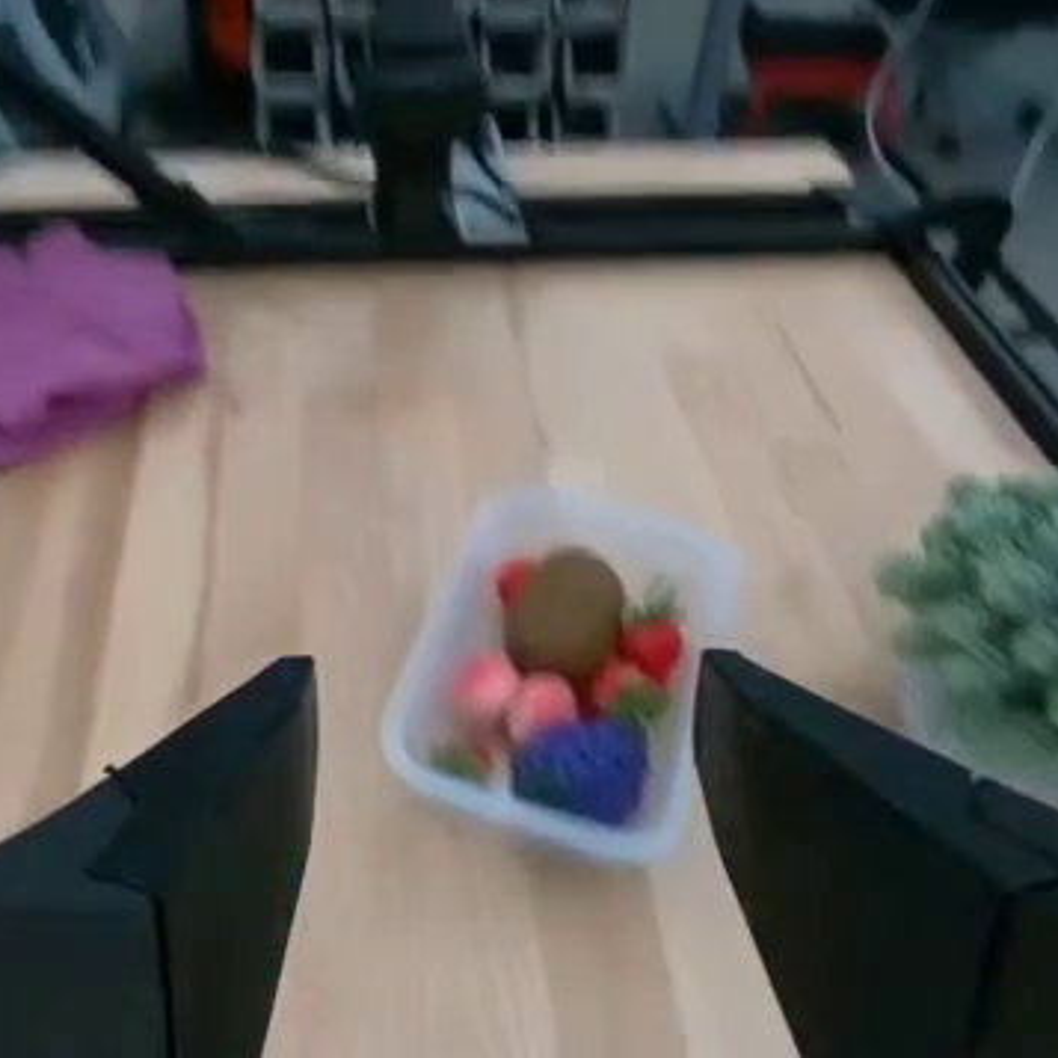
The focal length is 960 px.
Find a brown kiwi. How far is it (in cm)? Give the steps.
Pixel: (567, 609)
Endpoints: (534, 670), (603, 563)
Apparent size = √((603 − 534)² + (670 − 563)²) = 127 px
Real size ≈ 5.9 cm
Distance = focal length × real size / apparent size = 960 × 5.9 / 127 = 44.6 cm
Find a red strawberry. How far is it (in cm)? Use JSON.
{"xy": [508, 579], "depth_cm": 46.5}
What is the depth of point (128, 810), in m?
0.068
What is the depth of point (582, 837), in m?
0.344
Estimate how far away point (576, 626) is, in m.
0.425
